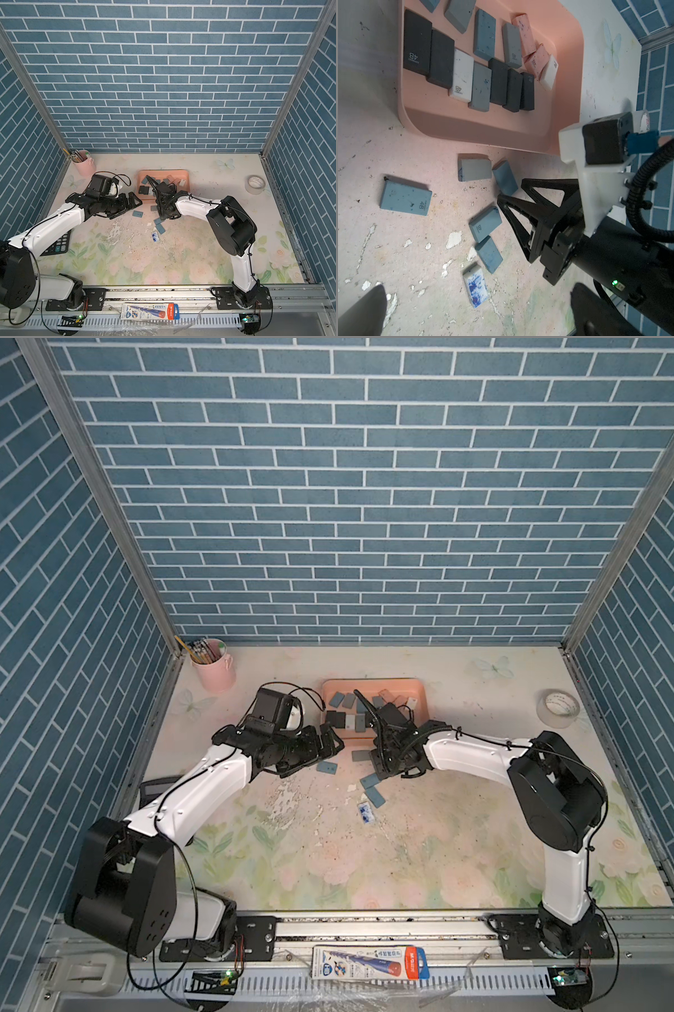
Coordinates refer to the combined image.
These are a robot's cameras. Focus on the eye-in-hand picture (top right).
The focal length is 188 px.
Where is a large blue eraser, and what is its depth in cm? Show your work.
Pixel: (406, 199)
Endpoints: (382, 193), (429, 205)
Apparent span = √((429 - 382)² + (205 - 193)²) = 49 px
Physical span ≈ 4.4 cm
Distance from the camera = focal length × physical span / apparent span = 188 × 4.4 / 49 = 16.9 cm
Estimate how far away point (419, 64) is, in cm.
17.5
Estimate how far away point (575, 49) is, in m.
0.283
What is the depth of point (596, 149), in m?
0.131
